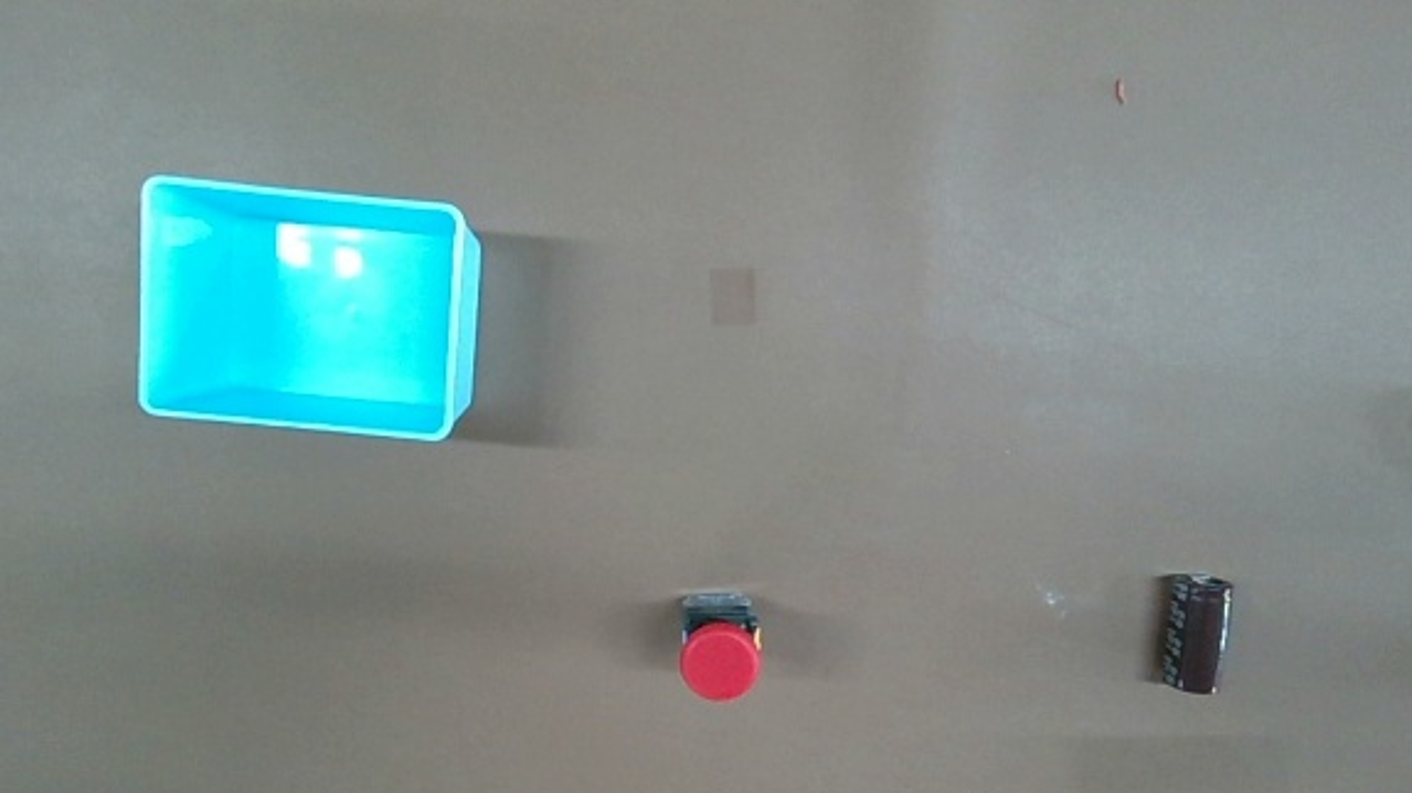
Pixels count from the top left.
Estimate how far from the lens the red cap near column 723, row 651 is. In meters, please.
Depth: 0.461 m.
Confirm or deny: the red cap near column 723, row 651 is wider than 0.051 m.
No
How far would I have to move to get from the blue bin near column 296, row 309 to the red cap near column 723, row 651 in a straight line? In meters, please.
I get 0.287 m.
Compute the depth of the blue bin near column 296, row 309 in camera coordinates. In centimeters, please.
Maybe 50.4 cm.
